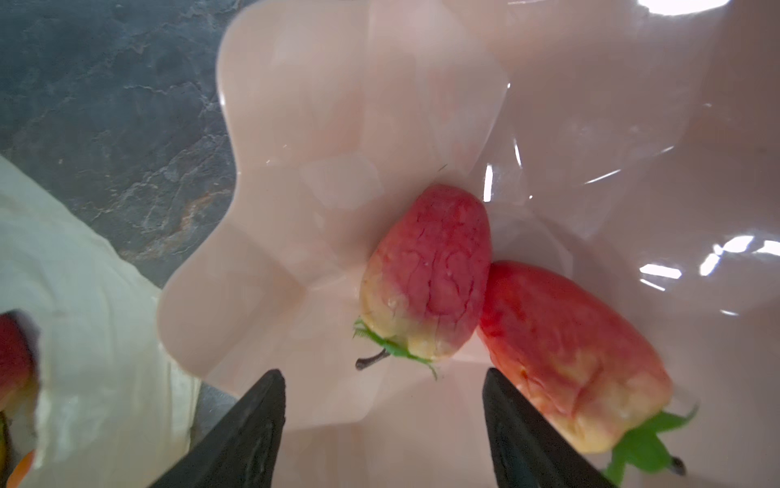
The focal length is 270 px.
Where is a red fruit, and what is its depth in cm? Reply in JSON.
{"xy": [423, 285], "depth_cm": 10.7}
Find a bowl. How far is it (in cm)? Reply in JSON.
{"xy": [629, 143], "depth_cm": 10.6}
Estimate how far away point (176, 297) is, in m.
0.10
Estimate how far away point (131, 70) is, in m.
0.17
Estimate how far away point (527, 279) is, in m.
0.12
